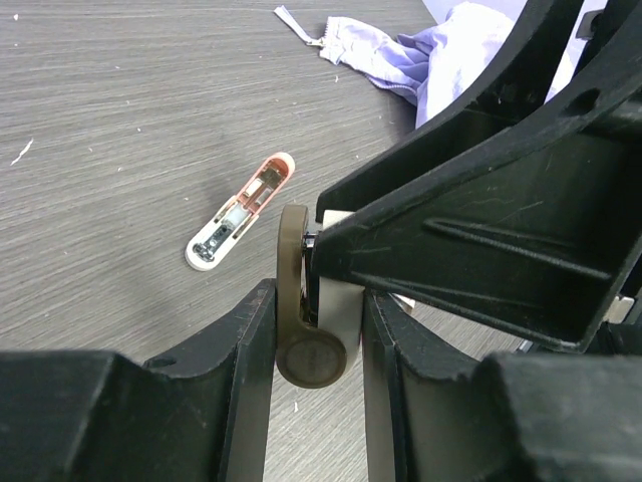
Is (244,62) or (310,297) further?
(244,62)

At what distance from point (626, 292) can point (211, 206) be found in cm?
28.8

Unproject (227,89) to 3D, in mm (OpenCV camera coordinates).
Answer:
(-94, -152, 390)

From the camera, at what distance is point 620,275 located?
0.099 metres

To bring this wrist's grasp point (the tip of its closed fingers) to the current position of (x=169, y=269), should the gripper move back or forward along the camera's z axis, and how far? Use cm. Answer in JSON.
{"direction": "forward", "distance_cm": 14.4}

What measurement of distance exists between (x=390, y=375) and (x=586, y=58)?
124 mm

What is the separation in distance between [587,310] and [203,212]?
11.08 inches

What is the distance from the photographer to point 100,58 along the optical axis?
1.087ft

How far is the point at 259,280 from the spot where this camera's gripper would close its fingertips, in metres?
0.186

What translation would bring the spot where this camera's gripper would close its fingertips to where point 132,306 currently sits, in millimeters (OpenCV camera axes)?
(-129, 28, 122)

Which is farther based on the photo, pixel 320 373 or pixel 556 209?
pixel 320 373

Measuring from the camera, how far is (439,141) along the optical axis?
0.478 feet

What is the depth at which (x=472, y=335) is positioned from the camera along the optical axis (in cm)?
43.6

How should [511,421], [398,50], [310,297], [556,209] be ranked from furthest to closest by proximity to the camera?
[398,50]
[310,297]
[556,209]
[511,421]

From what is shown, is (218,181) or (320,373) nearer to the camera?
(320,373)

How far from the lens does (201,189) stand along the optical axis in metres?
0.333

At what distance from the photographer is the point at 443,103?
47.3cm

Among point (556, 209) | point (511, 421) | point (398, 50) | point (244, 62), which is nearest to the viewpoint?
point (511, 421)

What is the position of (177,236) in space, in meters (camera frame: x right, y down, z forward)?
(-0.113, -0.005, 0.307)

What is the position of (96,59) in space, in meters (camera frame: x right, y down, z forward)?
(-0.190, -0.154, 0.329)

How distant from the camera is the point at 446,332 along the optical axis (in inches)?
16.41

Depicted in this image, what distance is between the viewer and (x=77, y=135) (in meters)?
0.297

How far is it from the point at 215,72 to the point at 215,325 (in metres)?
0.359

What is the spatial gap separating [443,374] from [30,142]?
12.84 inches

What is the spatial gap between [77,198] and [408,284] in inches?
10.29

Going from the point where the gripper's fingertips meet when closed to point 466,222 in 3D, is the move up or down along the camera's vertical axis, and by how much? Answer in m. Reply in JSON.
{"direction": "up", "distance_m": 0.023}

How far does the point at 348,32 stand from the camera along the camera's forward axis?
503 millimetres
